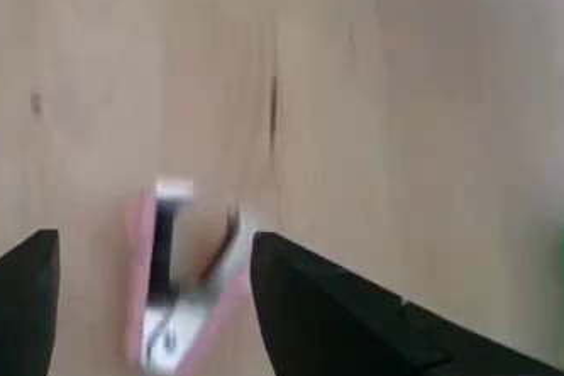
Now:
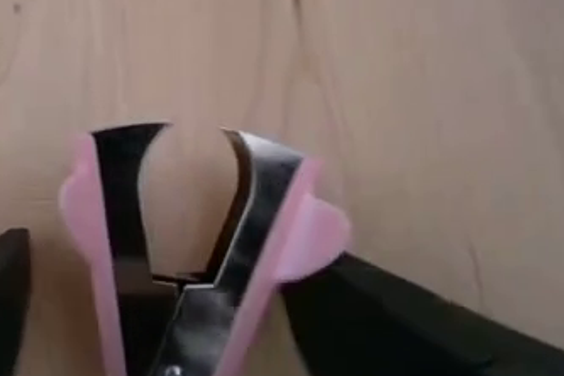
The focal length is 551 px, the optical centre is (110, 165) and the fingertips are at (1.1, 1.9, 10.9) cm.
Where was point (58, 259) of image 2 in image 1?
[112, 251]
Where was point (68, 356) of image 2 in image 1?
[106, 314]
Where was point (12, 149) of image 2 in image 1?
[91, 186]
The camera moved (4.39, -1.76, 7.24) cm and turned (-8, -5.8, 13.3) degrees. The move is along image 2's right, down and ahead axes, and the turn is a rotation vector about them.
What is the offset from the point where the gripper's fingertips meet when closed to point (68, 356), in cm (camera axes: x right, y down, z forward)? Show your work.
Same point in image 1: (106, 314)
Lens distortion: small
Corrected for the turn = (106, 314) rotated by (8, 5.8, -13.3) degrees = (186, 226)
Parallax in y = 226 - 356 = -130 px
Pixels from centre = 226 - 165 = 61 px
Depth = (focal length · move down - pixels from centre · move ahead) / parallax = (551 · (-1.76) - 61 · 7.24) / (-130) = (-969.76 - 441.64) / (-130) = -1411.4 / (-130) = 10.9 cm
Right of the camera = (x - centre x) · depth / focal length = (68 - 110) · 10.9 / 551 = -0.8 cm
Down from the camera = (y - centre y) · depth / focal length = (356 - 165) · 10.9 / 551 = 3.8 cm
Offset = (right, down, depth) - fingertips = (-0.8, 3.8, 10.9) - (1.1, 1.9, 10.9) = (-1.9, 1.9, 0.0) cm
Would closing now pinch that exact spot? maybe
